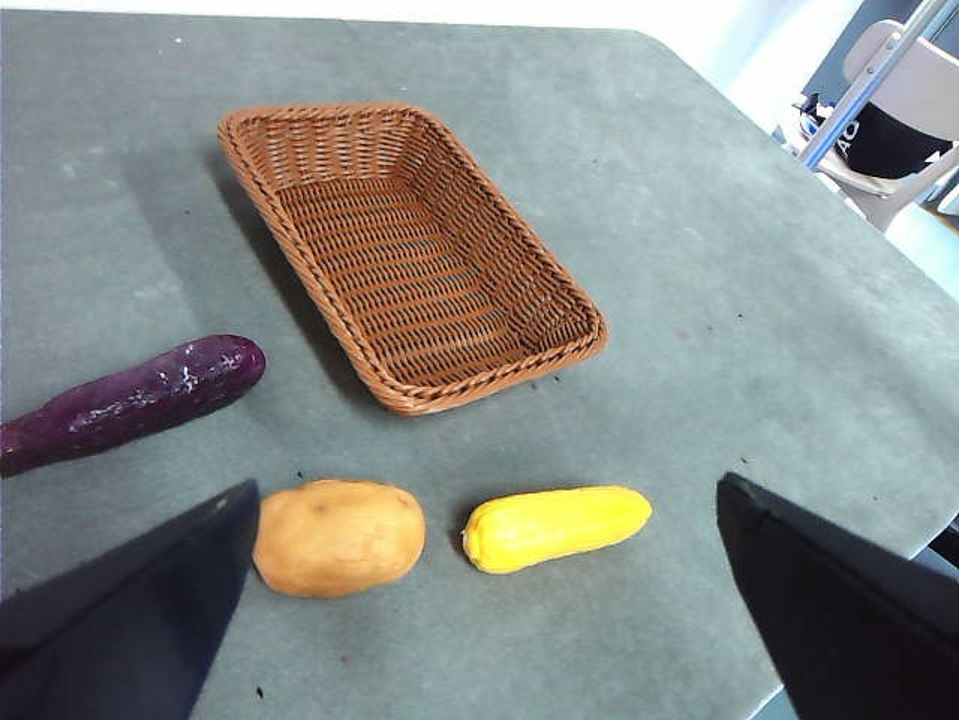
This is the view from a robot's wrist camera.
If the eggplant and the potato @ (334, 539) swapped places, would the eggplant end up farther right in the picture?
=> Yes.
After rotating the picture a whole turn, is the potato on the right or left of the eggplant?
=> Right.
